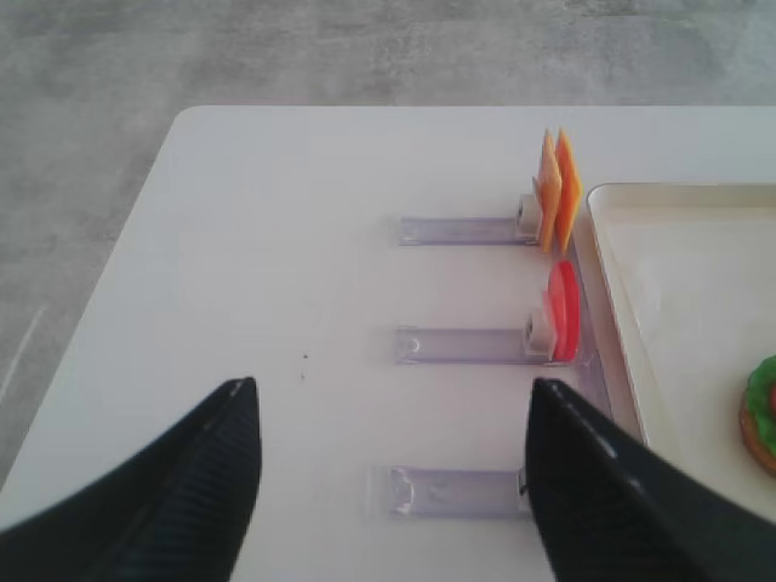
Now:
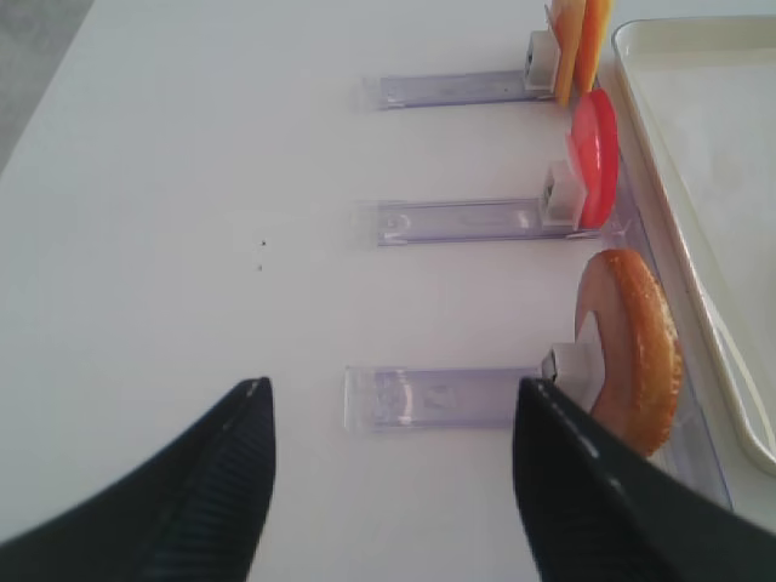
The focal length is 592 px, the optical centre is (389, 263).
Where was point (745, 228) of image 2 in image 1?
[682, 364]
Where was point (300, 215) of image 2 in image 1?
[336, 334]
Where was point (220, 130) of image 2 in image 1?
[273, 257]
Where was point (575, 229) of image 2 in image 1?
[550, 359]
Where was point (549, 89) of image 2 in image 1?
[535, 237]
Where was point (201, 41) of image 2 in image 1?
[258, 178]
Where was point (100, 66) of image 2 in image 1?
[176, 195]
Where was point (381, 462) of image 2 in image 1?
[395, 543]
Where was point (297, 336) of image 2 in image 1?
[333, 437]
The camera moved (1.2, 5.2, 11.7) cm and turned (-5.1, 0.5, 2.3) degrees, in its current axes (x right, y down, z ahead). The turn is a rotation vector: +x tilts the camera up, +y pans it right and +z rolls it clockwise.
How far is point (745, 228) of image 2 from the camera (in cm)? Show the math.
Match in image 1: (682, 364)
Lens distortion: small
With the camera's turn undone = (682, 364) rotated by (5.1, -0.5, -2.3) degrees = (675, 299)
Disparity in y = 299 − 228 = 71 px
Pixels from centre = 299 − 263 = 36 px
Depth = (focal length × move down − pixels from centre × move ahead) ÷ disparity = (592 × 5.2 − 36 × 11.7) ÷ 71 = (3078.4 − 421.2) ÷ 71 = 2657.2 ÷ 71 = 37.4 cm
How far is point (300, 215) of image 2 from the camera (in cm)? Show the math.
Match in image 1: (336, 334)
Lens distortion: small
With the camera's turn undone = (336, 334) rotated by (5.1, -0.5, -2.3) degrees = (333, 283)
Disparity in y = 283 − 215 = 68 px
Pixels from centre = 283 − 263 = 20 px
Depth = (focal length × move down − pixels from centre × move ahead) ÷ disparity = (592 × 5.2 − 20 × 11.7) ÷ 68 = (3078.4 − 234) ÷ 68 = 2844.4 ÷ 68 = 41.8 cm
